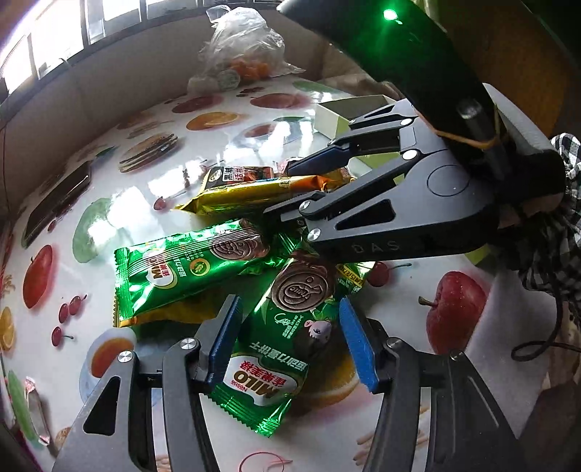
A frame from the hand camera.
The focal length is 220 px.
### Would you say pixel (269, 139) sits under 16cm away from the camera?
no

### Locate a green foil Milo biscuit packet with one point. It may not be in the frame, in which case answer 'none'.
(276, 349)

